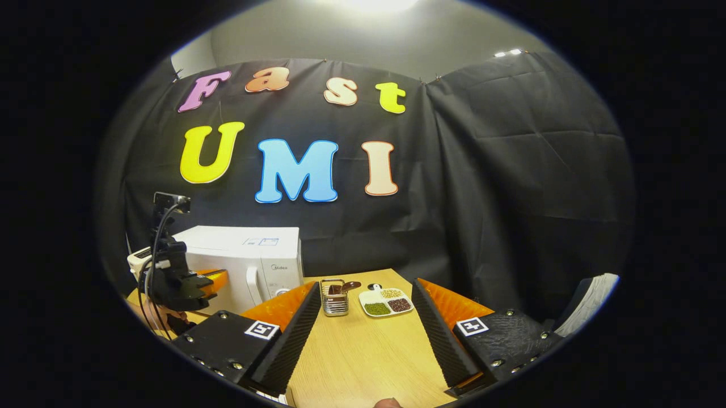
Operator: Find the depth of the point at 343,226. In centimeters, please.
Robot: 71.9
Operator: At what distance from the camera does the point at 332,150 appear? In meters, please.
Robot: 0.706
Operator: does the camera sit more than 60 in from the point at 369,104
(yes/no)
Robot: No.
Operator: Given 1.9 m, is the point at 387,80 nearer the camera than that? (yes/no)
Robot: Yes.
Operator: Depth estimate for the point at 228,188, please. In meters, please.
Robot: 0.563
